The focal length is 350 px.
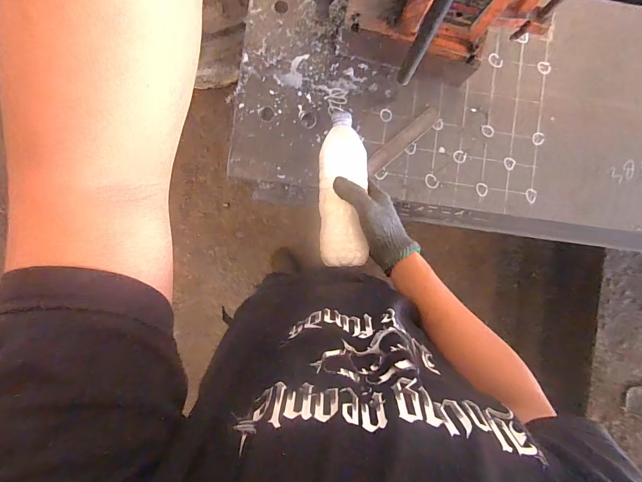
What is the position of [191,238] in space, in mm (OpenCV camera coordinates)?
(-502, -8, 1375)

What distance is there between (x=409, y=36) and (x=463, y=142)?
8.61 inches

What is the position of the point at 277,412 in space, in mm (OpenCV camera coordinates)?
(-29, 115, 238)

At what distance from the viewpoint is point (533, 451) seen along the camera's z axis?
0.246 meters

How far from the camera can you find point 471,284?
1.484 meters

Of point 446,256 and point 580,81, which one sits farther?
point 446,256

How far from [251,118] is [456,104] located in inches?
15.34

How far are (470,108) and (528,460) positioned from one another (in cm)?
61.4

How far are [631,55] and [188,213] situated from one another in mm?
1343

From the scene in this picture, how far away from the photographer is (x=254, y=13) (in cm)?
65.1

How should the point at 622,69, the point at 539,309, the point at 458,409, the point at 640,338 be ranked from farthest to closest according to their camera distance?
1. the point at 539,309
2. the point at 640,338
3. the point at 622,69
4. the point at 458,409

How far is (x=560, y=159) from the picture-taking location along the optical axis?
2.280 ft

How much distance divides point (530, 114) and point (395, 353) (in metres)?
0.619

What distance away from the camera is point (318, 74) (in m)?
0.655

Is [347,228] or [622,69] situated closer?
[347,228]

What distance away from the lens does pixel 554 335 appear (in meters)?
1.274

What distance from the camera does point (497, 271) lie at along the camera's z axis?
1422 mm

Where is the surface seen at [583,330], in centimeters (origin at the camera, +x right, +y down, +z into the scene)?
(86.2, 29.5, 116.4)

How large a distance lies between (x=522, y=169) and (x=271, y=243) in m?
0.964

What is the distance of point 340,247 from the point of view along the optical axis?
0.509 m

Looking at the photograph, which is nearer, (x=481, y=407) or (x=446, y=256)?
(x=481, y=407)

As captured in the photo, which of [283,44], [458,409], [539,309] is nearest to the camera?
[458,409]

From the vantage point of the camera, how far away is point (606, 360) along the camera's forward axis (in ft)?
3.643
